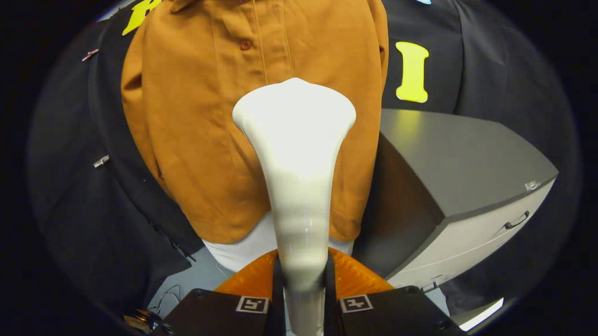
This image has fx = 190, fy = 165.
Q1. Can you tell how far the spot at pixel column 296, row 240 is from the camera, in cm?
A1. 10.8 cm

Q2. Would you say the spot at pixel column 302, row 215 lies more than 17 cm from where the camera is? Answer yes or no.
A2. no

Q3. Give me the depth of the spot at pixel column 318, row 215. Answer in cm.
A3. 10.9 cm

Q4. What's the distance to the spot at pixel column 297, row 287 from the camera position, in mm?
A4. 106 mm

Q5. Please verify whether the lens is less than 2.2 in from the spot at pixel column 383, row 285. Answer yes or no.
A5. no

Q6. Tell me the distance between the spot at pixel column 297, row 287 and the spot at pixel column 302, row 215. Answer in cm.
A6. 6.2 cm

